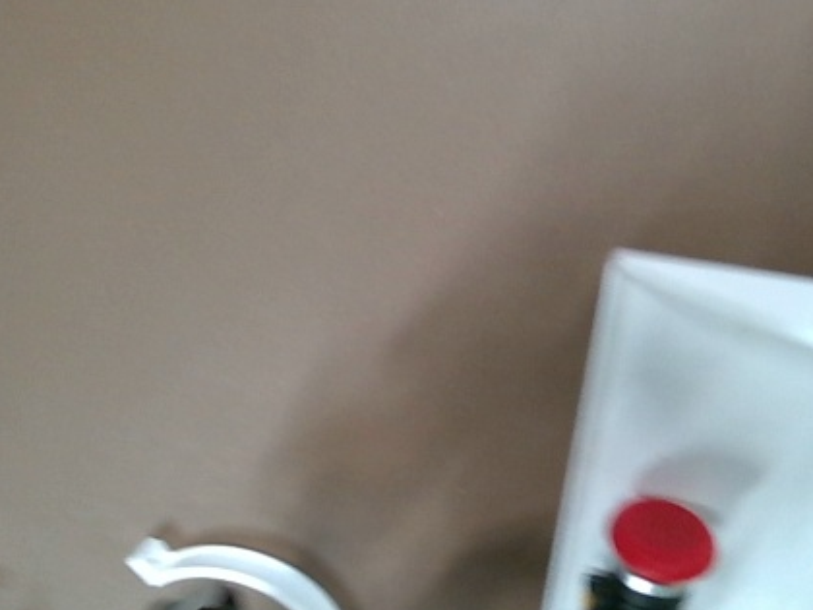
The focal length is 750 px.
What's the minimum gripper opening that fits around the button located at (x=659, y=560) (millimeters)?
37

How far off is the button located at (x=659, y=560) from whoever took this picture (millimeters)?
261

